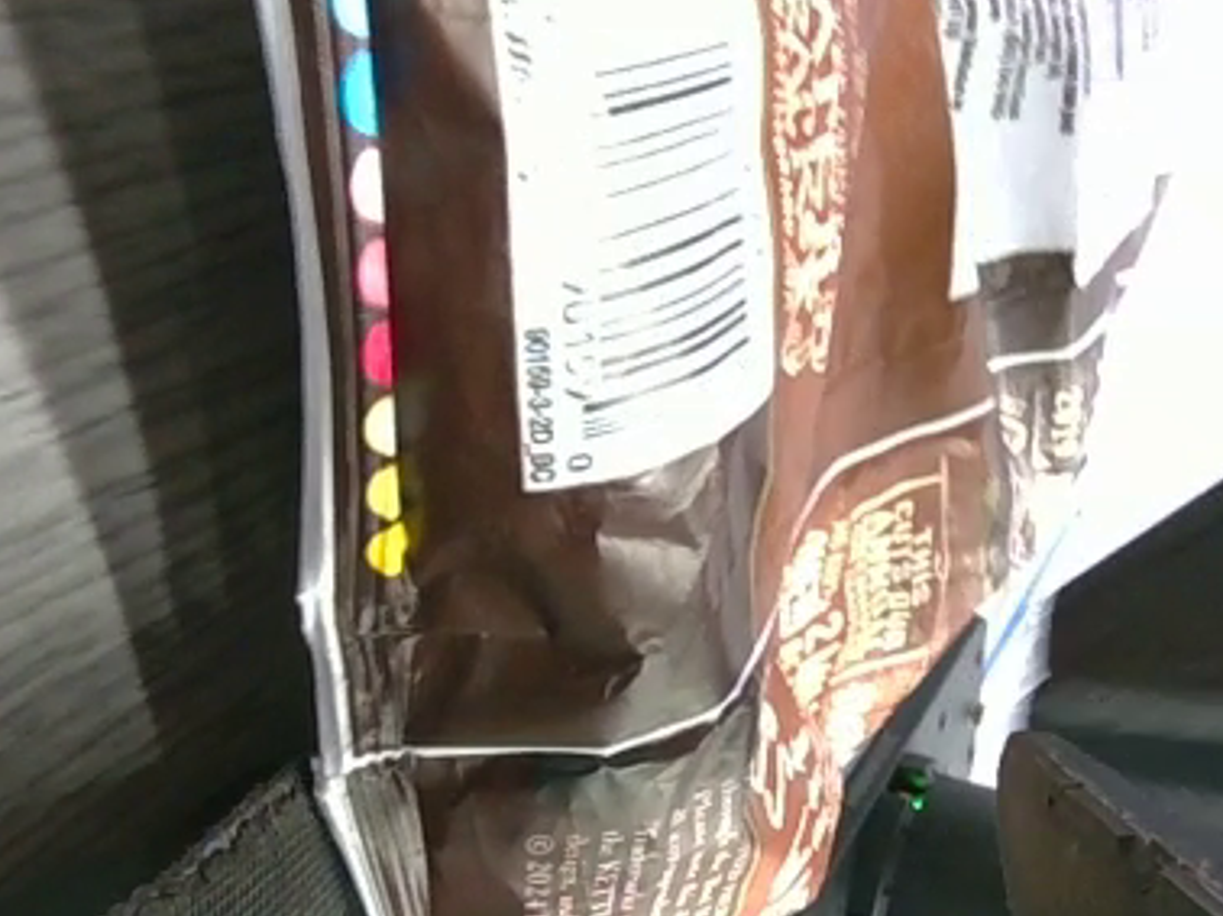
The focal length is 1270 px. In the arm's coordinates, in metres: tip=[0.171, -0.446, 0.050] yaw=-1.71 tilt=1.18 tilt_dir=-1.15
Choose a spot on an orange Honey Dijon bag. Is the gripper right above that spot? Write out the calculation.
Orange Honey Dijon bag: at (726, 179)
Going straight down, the gripper lands at: (689, 761)
Gap right in the picture ≈ -0.008 m (measured in the arm's xy plane; from this camera angle, the point appears right of the landing spot)
Gap up in the picture ≈ 0.066 m
Picture right, in the arm's axes = (cos(yaw), sin(yaw)) = (cos(-1.71), sin(-1.71)) = (-0.139, -0.990)
Picture up, in the arm's axes = (-sin(yaw), cos(yaw)) = (0.990, -0.139)
Move = gap right × picture right + gap up × picture up = -0.008 × (-0.139, -0.990) + 0.066 × (0.990, -0.139) = (0.066, -0.001) m
Goal = tip + move = (0.171, -0.446) + (0.066, -0.001) = (0.237, -0.447) m
Distance to move = √(0.066² + (-0.001)²) = 0.066 m
Lined up (within 0.02 m)? 0.066 ≥ 0.02, so no
